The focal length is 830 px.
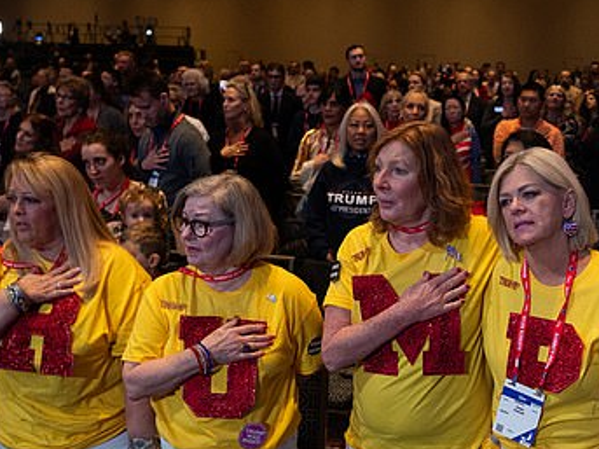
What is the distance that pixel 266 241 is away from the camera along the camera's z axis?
2.09 metres

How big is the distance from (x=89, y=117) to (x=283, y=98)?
2.84 m

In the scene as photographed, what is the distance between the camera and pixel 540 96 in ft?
19.1

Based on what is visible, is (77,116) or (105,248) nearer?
(105,248)

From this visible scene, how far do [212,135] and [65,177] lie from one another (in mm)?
5059

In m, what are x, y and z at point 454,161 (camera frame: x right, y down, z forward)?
(0.38, -0.15, 2.02)

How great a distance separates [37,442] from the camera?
2.15 metres

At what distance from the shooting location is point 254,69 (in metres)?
12.4

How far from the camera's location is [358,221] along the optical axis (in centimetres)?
368

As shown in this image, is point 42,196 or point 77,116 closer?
point 42,196

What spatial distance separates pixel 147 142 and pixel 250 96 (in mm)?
651

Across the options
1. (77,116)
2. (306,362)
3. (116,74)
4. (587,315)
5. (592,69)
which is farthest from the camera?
(592,69)

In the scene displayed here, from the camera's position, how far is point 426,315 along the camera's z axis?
6.05ft

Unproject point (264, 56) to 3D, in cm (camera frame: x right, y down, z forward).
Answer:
(-95, -462, 2330)

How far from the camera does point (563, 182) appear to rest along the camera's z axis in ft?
5.92

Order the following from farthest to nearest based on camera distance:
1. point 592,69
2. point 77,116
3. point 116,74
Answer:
point 592,69
point 116,74
point 77,116

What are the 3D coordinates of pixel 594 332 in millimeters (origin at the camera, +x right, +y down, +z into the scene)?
(633, 231, 1731)

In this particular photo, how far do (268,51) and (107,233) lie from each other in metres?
21.5

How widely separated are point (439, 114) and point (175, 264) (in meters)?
3.10

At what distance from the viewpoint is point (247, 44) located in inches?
911

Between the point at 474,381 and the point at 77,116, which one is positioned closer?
the point at 474,381

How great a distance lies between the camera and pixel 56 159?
7.25 feet

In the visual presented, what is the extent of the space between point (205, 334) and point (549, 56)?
20.8 m
